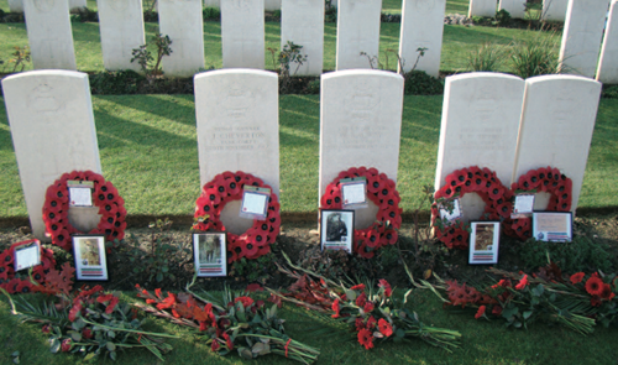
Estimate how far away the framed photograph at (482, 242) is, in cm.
419.1
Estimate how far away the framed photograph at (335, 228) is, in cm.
414.5
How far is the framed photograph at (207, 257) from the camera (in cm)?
395.4
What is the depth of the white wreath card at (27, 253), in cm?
379.5
